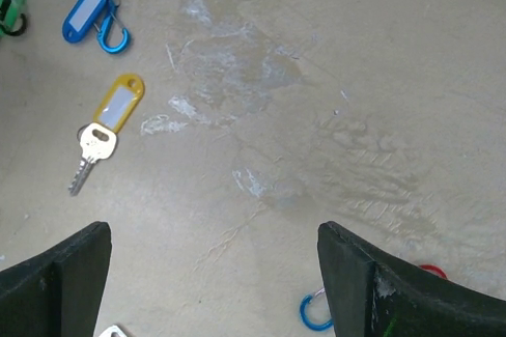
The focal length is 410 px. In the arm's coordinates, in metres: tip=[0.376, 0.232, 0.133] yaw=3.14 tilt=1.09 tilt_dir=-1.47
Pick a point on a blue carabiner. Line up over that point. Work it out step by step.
Blue carabiner: at (104, 32)
Where the gripper would land: (250, 245)
Gap right in the picture: about -0.103 m
Gap up in the picture: about 0.155 m
Picture right, in the arm's axes = (cos(yaw), sin(yaw)) = (cos(3.14), sin(3.14)) = (-1.000, 0.002)
Picture up, in the arm's axes = (-sin(yaw), cos(yaw)) = (-0.002, -1.000)
Move = gap right * picture right + gap up * picture up = -0.103 * (-1.000, 0.002) + 0.155 * (-0.002, -1.000) = (0.103, -0.155) m
New position = tip + move = (0.376, 0.232) + (0.103, -0.155) = (0.479, 0.077) m
Distance to move = sqrt(0.103^2 + (-0.155)^2) = 0.186 m
Lined up before the move (within 0.02 m)? 0.186 >= 0.02, so no
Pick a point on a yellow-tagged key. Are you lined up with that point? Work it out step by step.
Yellow-tagged key: at (128, 89)
Where the gripper would land: (250, 245)
Gap right in the picture: about -0.085 m
Gap up in the picture: about 0.111 m
Picture right, in the arm's axes = (cos(yaw), sin(yaw)) = (cos(3.14), sin(3.14)) = (-1.000, 0.002)
Picture up, in the arm's axes = (-sin(yaw), cos(yaw)) = (-0.002, -1.000)
Move = gap right * picture right + gap up * picture up = -0.085 * (-1.000, 0.002) + 0.111 * (-0.002, -1.000) = (0.085, -0.111) m
New position = tip + move = (0.376, 0.232) + (0.085, -0.111) = (0.461, 0.121) m
Distance to move = sqrt(0.085^2 + (-0.111)^2) = 0.140 m
Lined up (within 0.02 m)? 0.140 >= 0.02, so no
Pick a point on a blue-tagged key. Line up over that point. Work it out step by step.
Blue-tagged key: at (83, 16)
Where the gripper would land: (250, 245)
Gap right in the picture: about -0.118 m
Gap up in the picture: about 0.168 m
Picture right, in the arm's axes = (cos(yaw), sin(yaw)) = (cos(3.14), sin(3.14)) = (-1.000, 0.002)
Picture up, in the arm's axes = (-sin(yaw), cos(yaw)) = (-0.002, -1.000)
Move = gap right * picture right + gap up * picture up = -0.118 * (-1.000, 0.002) + 0.168 * (-0.002, -1.000) = (0.118, -0.168) m
New position = tip + move = (0.376, 0.232) + (0.118, -0.168) = (0.494, 0.064) m
Distance to move = sqrt(0.118^2 + (-0.168)^2) = 0.205 m
Lined up before the move (within 0.02 m)? 0.205 >= 0.02, so no
